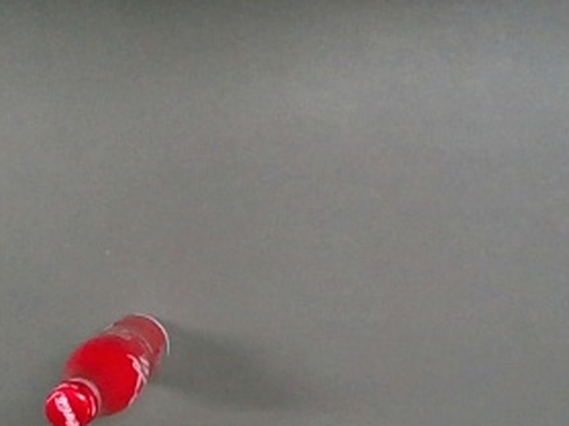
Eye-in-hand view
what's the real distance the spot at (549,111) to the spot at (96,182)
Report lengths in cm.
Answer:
Around 33.7 centimeters
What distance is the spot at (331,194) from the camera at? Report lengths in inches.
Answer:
Around 23.9 inches
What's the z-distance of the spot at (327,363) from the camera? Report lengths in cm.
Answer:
Around 61.9 centimeters
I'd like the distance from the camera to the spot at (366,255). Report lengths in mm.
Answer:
Around 612 millimeters
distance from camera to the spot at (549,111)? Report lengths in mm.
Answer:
Around 597 millimeters
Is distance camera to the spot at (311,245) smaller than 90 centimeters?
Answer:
Yes
